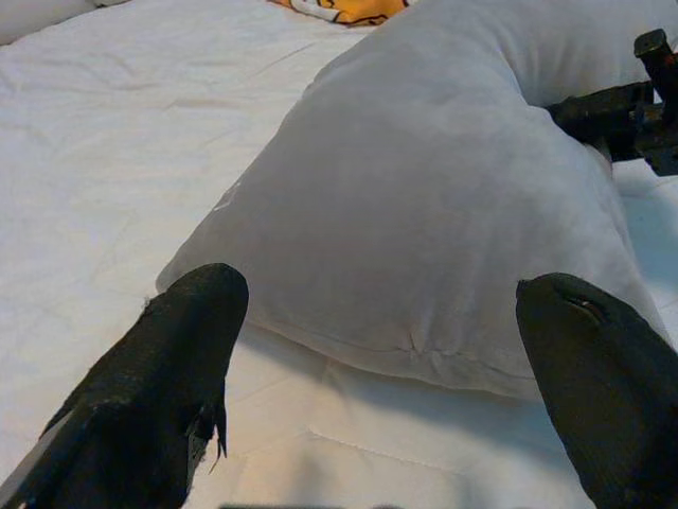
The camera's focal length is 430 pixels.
Q1. Say the depth of the surface at (126, 357). Use meters.
A1. The depth of the surface at (126, 357) is 0.064 meters.

Q2. How far apart are the surface at (540, 220) and the surface at (439, 479) in real space, point to point in meters?
A2. In the real scene, the surface at (540, 220) and the surface at (439, 479) are separated by 0.139 meters, point to point.

Q3. I want to know how far the surface at (540, 220) is from the camera. Use meters.
A3. Looking through the camera, the surface at (540, 220) is about 0.163 meters away.

